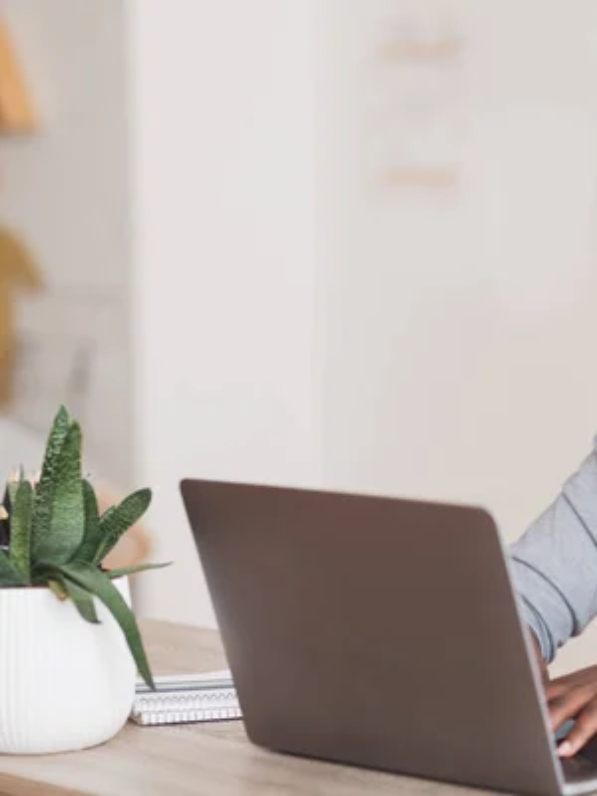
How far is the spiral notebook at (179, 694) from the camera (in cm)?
333.2
